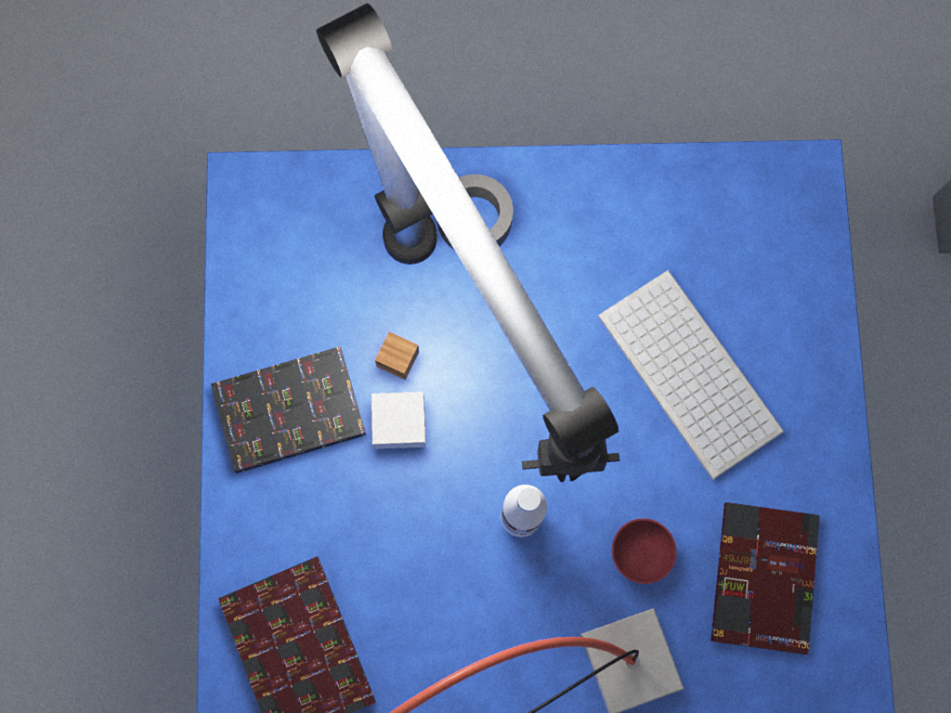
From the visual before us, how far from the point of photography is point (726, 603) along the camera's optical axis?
1.904 meters

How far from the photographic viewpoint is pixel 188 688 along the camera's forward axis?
2599 millimetres

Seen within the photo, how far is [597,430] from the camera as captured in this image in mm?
1537

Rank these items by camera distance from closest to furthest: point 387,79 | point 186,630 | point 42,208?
1. point 387,79
2. point 186,630
3. point 42,208

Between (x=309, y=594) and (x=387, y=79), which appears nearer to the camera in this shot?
(x=387, y=79)

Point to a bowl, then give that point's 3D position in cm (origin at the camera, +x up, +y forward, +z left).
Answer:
(644, 550), at (-28.6, 192.9, -24.8)

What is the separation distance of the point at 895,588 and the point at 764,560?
2.865 ft

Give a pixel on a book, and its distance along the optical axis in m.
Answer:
(288, 409), 1.947 m

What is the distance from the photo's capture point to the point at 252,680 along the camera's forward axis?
1.867 meters

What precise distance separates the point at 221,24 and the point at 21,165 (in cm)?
53.4

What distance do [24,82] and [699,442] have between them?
1771 mm

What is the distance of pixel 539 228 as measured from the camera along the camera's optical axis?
6.692ft

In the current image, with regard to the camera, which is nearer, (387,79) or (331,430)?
(387,79)

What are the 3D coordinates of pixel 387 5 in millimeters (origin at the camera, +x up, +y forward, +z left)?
(785, 2928, 196)

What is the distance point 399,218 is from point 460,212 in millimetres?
317

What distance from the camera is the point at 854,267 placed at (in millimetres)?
2807

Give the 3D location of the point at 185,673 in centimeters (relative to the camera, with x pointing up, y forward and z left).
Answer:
(-63.0, 260.5, 57.6)

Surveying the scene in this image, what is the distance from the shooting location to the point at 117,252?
110.01 inches

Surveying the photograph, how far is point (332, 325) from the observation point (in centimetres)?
200.2
